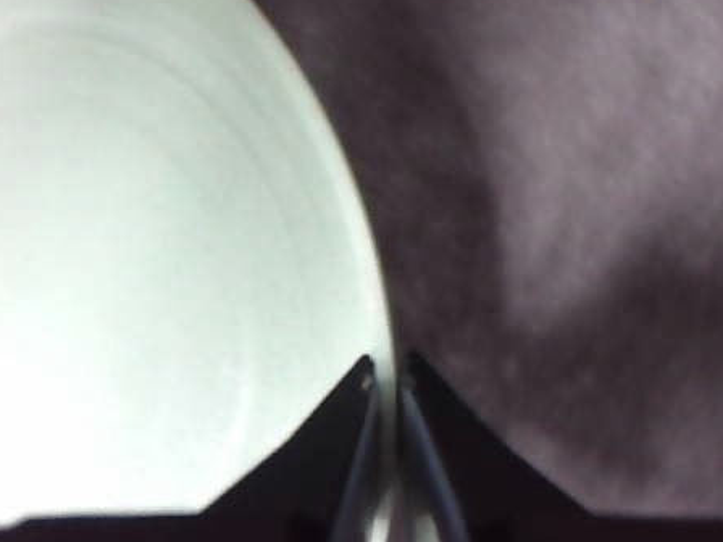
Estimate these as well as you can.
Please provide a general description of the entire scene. A pale, rounded object resembling a plate fills much of the left side of the view. Its curved rim runs down to a pair of gripper fingers at the bottom, and a soft, fabric-like surface with patches of shadow lies behind it.
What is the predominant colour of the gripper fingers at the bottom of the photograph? Black.
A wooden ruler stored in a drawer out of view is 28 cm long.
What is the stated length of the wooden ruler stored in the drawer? The stated length of the wooden ruler is 28 cm.
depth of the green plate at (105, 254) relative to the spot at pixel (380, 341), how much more about 1.1 inches
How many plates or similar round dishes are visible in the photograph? One.
